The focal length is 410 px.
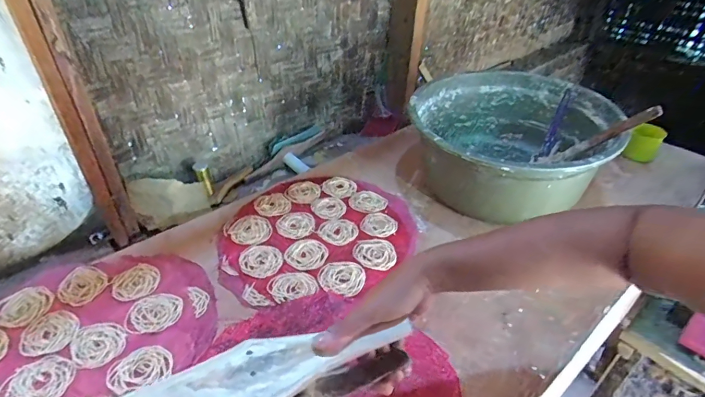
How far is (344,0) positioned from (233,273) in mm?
767

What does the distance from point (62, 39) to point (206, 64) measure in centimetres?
30.0

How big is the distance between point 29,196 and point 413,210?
0.722 m

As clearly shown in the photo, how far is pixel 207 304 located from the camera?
653 millimetres

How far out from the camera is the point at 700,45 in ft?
5.307

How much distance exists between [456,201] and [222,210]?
1.576 ft

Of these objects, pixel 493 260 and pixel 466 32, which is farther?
pixel 466 32

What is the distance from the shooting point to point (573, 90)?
0.886 metres

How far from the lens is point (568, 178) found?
2.303 ft

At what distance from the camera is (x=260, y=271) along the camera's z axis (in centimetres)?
69.9

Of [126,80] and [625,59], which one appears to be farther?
[625,59]

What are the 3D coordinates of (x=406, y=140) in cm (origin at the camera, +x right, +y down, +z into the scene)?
(13.4, -14.5, 102.5)

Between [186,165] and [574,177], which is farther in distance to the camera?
[186,165]

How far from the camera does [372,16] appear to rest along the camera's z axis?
1.130 meters

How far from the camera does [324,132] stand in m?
1.205

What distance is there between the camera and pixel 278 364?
342mm

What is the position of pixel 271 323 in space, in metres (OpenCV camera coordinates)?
(-0.123, 0.189, 0.625)

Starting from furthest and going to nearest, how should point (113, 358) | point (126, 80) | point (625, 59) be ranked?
point (625, 59) > point (126, 80) > point (113, 358)

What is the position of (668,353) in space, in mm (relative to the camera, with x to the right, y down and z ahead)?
(690, 339, 901)

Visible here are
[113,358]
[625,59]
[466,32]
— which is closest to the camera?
[113,358]

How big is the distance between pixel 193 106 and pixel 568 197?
802 mm

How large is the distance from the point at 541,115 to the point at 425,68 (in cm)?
42.2

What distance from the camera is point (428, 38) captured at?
4.078 ft
